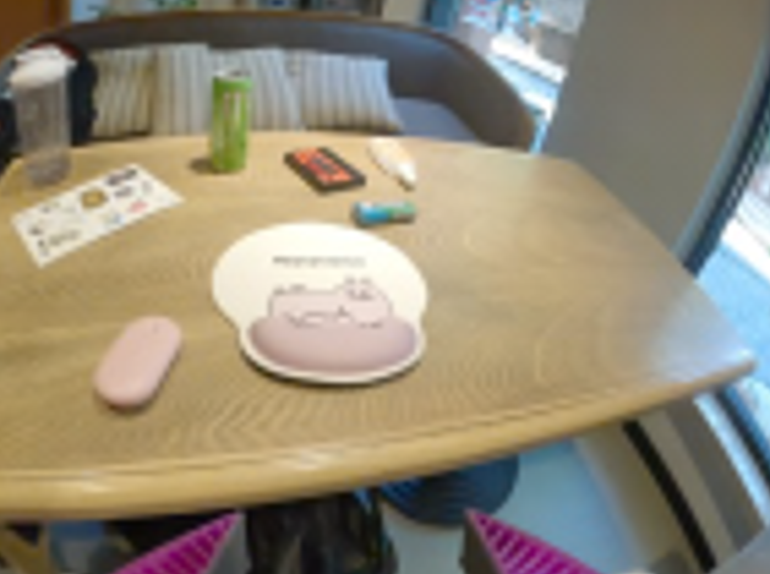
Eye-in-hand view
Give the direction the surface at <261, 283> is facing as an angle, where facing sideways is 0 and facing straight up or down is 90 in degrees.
89°.
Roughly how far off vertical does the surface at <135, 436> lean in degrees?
90°.
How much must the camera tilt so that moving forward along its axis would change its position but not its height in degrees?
39°.
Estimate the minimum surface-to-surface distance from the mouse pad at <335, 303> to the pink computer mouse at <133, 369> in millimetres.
56 mm.
